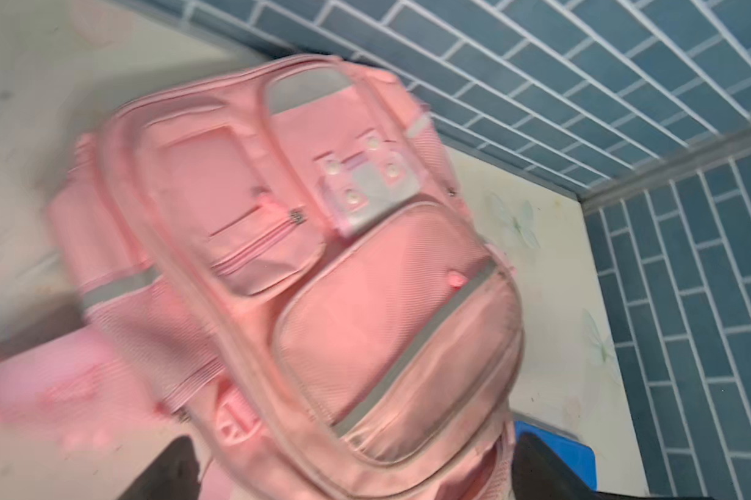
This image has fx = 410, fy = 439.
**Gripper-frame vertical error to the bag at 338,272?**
12.1 cm down

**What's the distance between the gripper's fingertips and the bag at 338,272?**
27.5 cm

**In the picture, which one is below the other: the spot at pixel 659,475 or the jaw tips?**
the spot at pixel 659,475

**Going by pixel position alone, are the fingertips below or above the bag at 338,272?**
below

